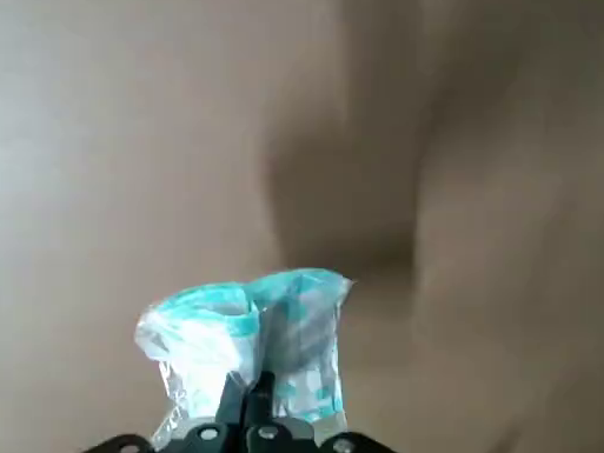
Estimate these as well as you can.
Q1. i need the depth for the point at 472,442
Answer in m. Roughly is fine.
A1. 0.36 meters

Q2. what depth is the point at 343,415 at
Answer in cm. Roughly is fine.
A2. 16 centimeters

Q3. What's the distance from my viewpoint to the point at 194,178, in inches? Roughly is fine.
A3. 7 inches

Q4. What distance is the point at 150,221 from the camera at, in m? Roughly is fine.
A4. 0.18 meters

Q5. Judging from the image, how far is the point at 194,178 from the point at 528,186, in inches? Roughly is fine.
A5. 5 inches

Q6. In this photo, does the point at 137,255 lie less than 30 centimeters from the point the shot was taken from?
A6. Yes

